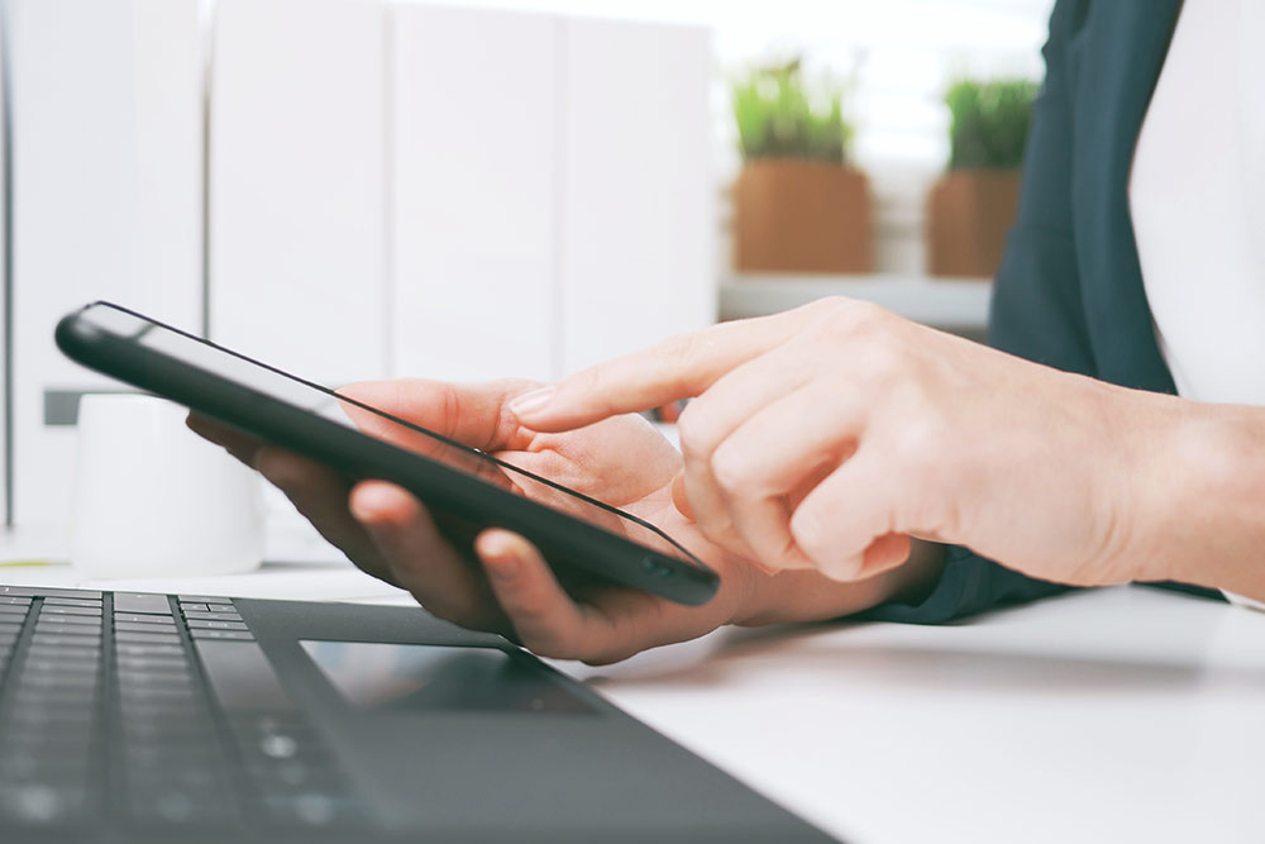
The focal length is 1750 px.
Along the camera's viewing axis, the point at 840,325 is 455 mm out.
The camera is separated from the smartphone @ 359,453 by 410 mm.
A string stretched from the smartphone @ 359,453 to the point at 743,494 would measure 101 mm.
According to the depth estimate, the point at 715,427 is 452 mm from the camera.
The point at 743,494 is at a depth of 448 mm.
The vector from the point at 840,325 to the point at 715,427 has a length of 42 mm.
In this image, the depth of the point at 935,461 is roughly 437 mm.
